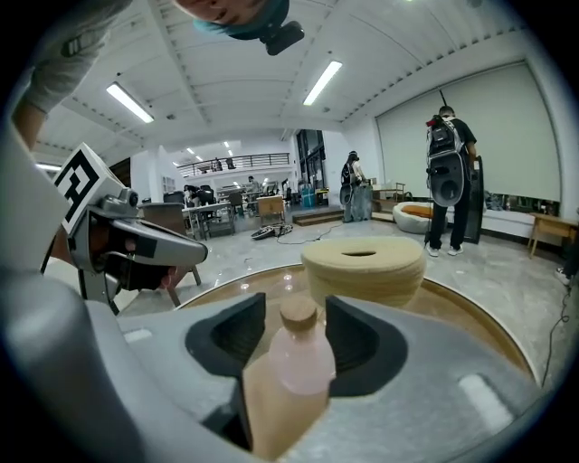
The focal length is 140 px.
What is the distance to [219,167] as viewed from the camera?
730.1 cm

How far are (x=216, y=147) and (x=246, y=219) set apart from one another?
22.091 feet

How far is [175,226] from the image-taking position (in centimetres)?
90.1

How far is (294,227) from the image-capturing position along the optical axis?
325.4 centimetres

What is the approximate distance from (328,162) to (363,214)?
122.46 inches

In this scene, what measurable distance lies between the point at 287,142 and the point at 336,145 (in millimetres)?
4755

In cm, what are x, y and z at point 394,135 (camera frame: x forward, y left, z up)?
(244.4, -249.6, 227.2)

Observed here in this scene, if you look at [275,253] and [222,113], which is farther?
[222,113]

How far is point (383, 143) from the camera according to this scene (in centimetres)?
284.2

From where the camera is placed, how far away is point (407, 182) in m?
2.503

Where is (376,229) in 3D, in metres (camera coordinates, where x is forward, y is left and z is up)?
(2.277, -1.562, -0.025)

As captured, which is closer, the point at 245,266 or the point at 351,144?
the point at 245,266

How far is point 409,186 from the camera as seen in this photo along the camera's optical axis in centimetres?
248.7

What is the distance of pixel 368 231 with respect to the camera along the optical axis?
219.6 centimetres

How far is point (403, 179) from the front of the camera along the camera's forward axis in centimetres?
260.6

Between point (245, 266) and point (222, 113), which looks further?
point (222, 113)

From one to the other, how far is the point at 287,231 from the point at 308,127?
10.569 feet

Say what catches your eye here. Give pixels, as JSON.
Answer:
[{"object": "bottle", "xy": [299, 357]}]
